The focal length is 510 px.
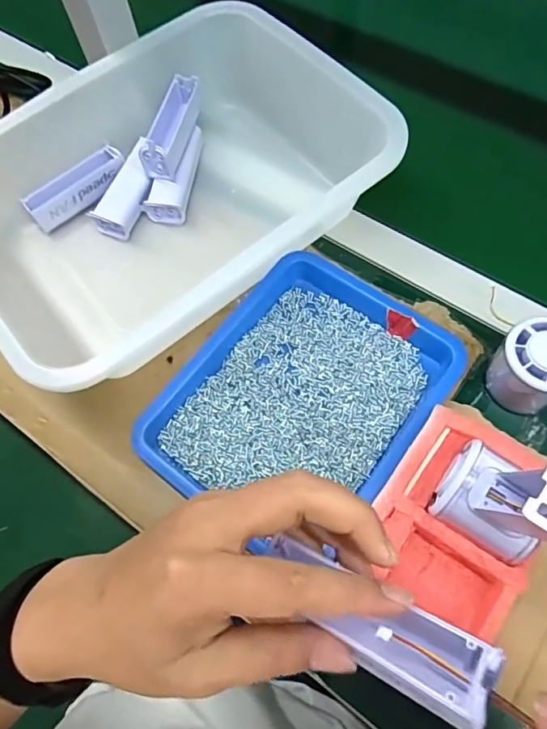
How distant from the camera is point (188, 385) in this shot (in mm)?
404

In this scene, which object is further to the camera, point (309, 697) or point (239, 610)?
point (309, 697)

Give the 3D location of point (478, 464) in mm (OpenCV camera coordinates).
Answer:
(124, 60, 307)

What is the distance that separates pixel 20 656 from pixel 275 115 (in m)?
0.47

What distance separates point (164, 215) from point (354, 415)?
0.26 m

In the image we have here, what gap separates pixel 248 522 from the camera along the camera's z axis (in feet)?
0.66

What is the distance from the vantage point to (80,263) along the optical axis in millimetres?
491

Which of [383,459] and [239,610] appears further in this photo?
[383,459]

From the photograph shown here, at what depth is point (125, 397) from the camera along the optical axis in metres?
0.42

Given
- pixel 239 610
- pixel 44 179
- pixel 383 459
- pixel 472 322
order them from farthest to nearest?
1. pixel 44 179
2. pixel 472 322
3. pixel 383 459
4. pixel 239 610

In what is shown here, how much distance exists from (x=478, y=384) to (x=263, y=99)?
331 mm

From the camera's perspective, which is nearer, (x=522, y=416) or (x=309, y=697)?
(x=522, y=416)

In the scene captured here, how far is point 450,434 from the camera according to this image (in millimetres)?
347

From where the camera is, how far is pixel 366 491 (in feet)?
1.18

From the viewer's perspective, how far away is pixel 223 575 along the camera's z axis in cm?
18.6

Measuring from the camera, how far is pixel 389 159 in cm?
40.0

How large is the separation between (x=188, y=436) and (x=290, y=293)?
15.1 centimetres

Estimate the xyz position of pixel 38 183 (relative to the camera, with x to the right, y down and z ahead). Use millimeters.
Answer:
(-223, -172, 482)

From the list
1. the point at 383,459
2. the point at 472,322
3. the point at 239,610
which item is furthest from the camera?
the point at 472,322

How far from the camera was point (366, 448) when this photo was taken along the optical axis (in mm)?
375

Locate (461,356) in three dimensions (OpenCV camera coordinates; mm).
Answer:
(144, -6, 389)

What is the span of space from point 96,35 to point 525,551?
52.3 centimetres

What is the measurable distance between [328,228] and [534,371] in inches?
8.56
